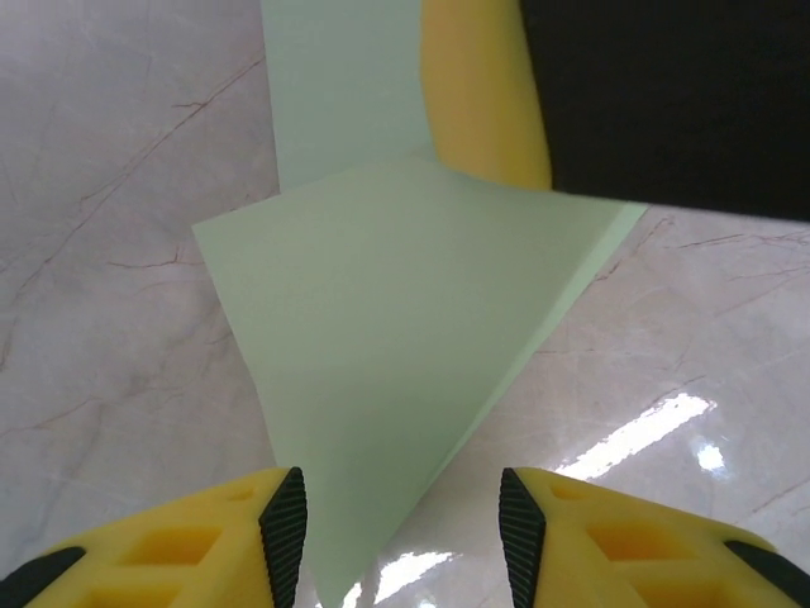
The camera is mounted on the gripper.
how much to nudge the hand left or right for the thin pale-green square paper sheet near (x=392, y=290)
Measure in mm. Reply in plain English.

Probably 2 mm to the left.

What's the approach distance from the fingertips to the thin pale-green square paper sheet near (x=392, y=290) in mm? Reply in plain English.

Still 46 mm.

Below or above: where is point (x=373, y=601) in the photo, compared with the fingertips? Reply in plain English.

In the photo, point (x=373, y=601) is below the fingertips.

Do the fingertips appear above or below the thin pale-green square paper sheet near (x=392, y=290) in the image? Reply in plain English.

In the image, the fingertips are below the thin pale-green square paper sheet near (x=392, y=290).

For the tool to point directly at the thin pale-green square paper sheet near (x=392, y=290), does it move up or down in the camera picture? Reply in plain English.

In the picture, up.

